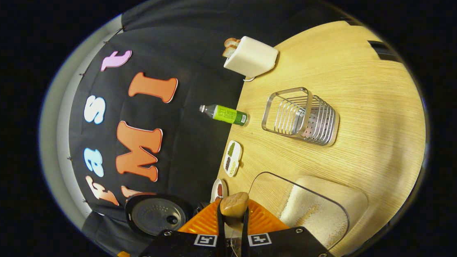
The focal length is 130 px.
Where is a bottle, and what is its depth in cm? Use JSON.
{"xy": [225, 114], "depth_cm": 48.6}
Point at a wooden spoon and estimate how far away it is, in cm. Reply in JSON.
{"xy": [234, 205], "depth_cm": 10.4}
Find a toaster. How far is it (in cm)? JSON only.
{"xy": [251, 57], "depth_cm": 34.7}
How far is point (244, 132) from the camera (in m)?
0.563
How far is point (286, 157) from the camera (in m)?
0.300
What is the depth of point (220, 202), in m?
0.119
